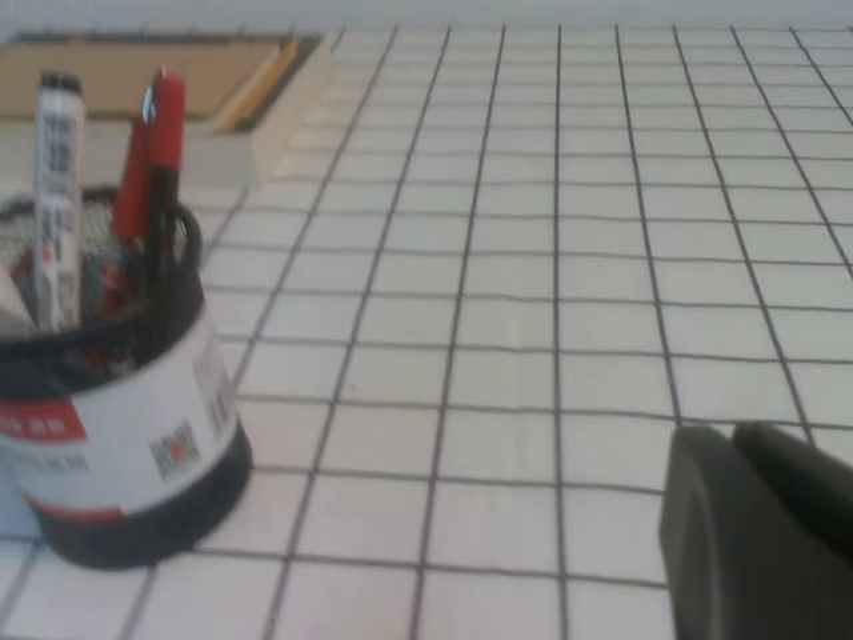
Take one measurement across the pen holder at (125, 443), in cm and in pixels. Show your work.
Real size ≈ 11.0 cm
Opposite edges: (82, 263), (152, 562)
Size in the image = √((152 − 82)² + (562 − 263)²) = 307 px
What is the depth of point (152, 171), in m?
0.265
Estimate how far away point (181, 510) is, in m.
0.284
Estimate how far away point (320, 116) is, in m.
0.584
